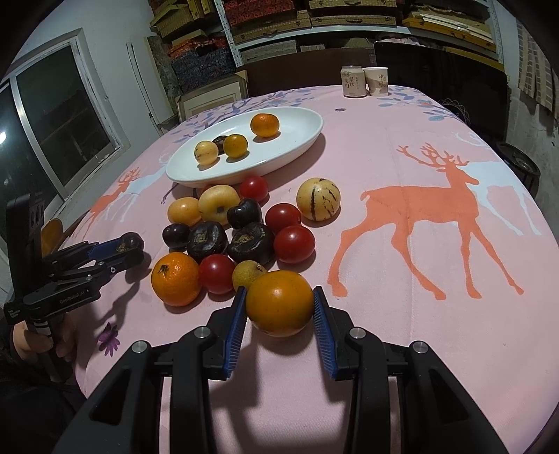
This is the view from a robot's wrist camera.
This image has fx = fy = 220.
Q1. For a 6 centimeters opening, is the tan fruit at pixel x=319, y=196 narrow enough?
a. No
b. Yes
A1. b

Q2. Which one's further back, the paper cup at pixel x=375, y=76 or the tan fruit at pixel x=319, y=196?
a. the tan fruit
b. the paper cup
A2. b

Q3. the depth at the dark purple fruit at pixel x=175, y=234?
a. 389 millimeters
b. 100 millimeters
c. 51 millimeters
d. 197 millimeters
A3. d

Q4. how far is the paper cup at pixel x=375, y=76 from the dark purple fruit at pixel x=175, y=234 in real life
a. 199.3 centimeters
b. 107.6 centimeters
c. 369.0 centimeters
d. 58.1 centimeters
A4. d

